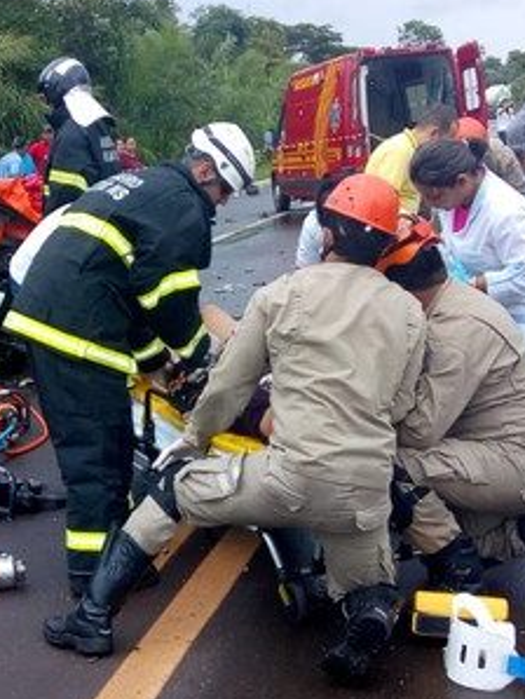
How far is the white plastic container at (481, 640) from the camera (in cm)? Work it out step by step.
Edge pixels: (479, 596), (479, 691)
Actual span: about 27.3 cm
Span in the image = 691 - 596 = 95 px
Focal length: about 1190 px
Distance from the camera = focal length * actual span / span in the image = 1190 * 27.3 / 95 = 342.0 cm
